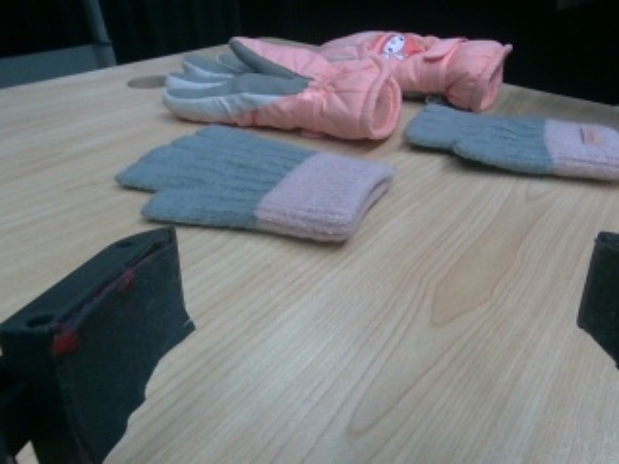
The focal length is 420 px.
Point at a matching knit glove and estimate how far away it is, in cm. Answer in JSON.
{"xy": [233, 178], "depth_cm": 24.8}
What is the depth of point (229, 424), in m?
0.135
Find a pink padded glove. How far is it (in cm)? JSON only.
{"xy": [445, 66], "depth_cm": 36.5}
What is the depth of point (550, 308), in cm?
18.3
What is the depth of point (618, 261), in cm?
8.2
